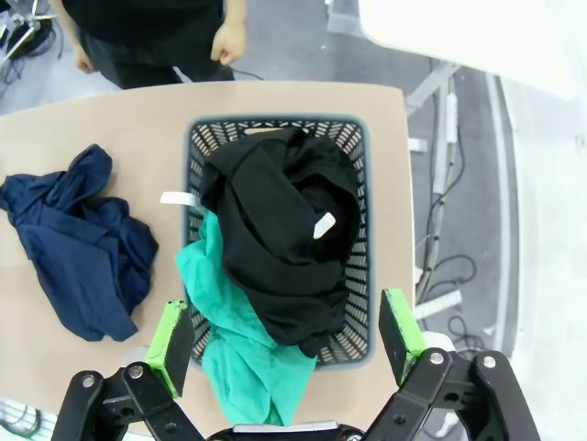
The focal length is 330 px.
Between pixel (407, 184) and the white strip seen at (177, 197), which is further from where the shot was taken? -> Pixel (407, 184)
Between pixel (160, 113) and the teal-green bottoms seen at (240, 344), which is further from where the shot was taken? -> Pixel (160, 113)
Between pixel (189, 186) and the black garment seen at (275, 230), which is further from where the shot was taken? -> Pixel (189, 186)
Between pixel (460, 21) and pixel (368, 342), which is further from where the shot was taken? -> Pixel (460, 21)
